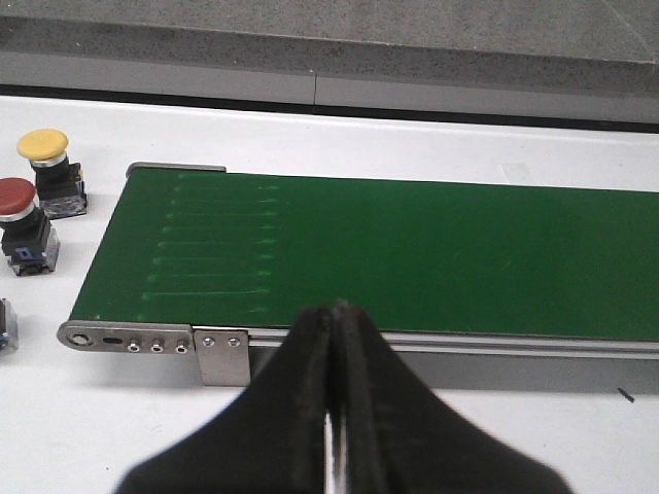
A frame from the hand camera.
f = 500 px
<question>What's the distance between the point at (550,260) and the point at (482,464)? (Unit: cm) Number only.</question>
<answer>34.3</answer>
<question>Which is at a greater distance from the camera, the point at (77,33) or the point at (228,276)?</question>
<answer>point at (77,33)</answer>
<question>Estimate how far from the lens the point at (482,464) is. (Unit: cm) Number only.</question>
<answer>6.2</answer>
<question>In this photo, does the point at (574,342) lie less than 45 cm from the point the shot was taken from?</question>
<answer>yes</answer>
